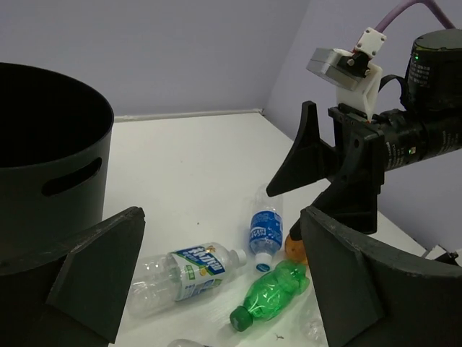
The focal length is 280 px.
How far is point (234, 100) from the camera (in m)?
1.04
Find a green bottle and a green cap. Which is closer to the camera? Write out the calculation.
Green bottle: pixel (275, 289), depth ≈ 44.1 cm
Green cap: pixel (241, 319), depth ≈ 39.8 cm
Compare the depths: 39.8 < 44.1
Answer: green cap
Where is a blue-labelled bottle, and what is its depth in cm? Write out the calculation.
Location: (267, 220)
Edges: (250, 228), (282, 228)
Span in the image = 282 − 250 = 32 px
Actual span ≈ 6.1 cm
Depth = focal length × actual span ÷ span in the image = 280 × 6.1 ÷ 32 = 53.4 cm
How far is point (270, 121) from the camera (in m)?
1.16
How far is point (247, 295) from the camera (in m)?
0.43
